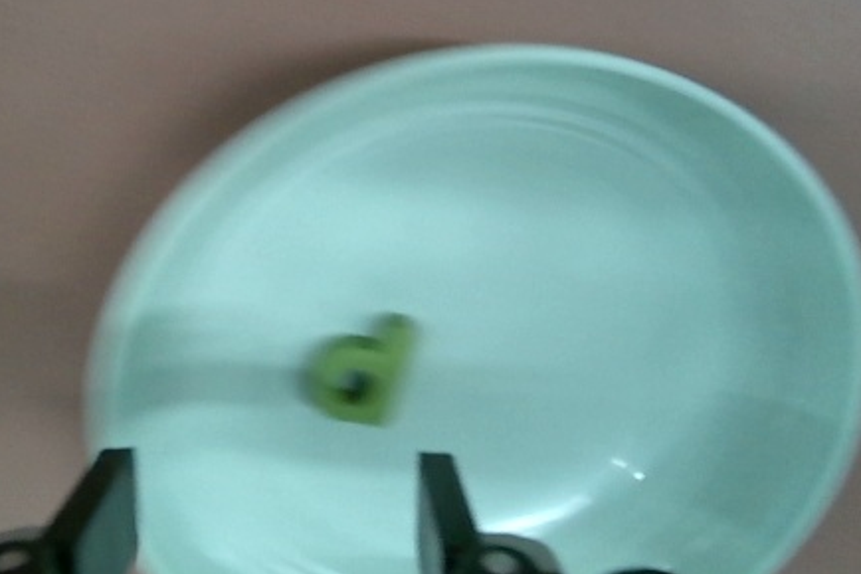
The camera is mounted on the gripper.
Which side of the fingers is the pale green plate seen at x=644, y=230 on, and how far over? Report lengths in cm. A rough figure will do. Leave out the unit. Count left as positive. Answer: -9
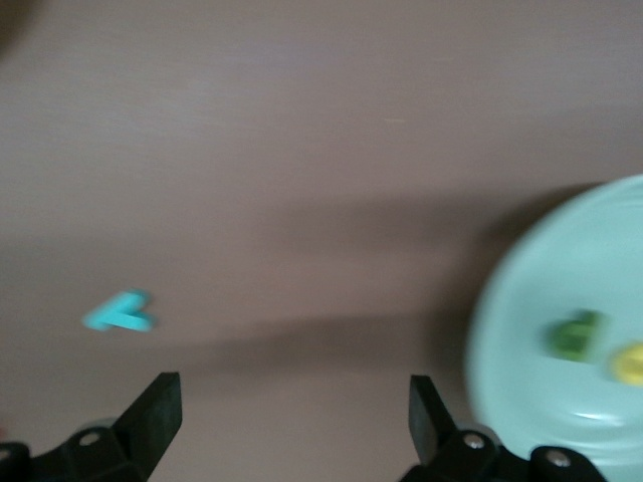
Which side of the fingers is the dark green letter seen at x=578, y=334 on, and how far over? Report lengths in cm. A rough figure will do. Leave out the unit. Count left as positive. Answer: -16
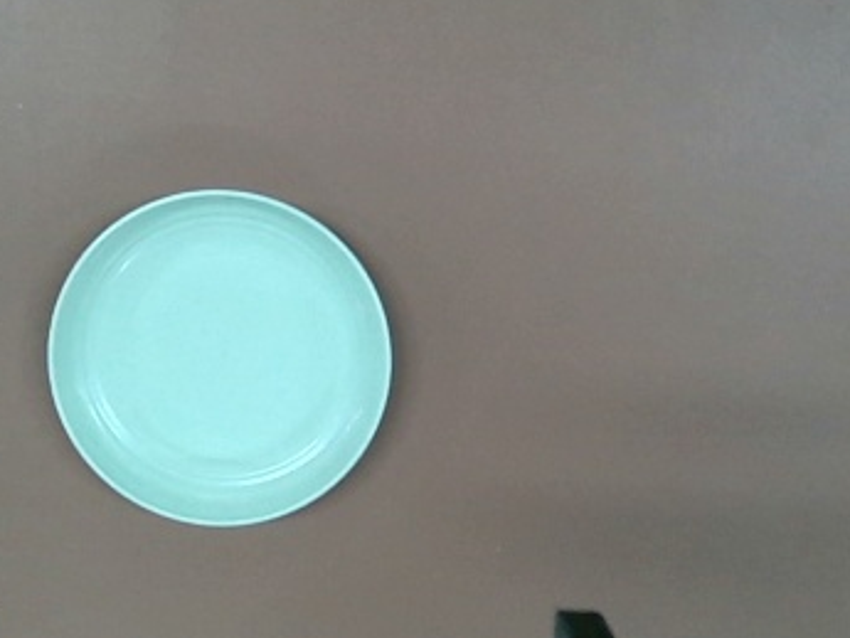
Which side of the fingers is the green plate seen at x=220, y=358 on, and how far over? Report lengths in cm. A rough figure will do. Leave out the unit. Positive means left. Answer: 6
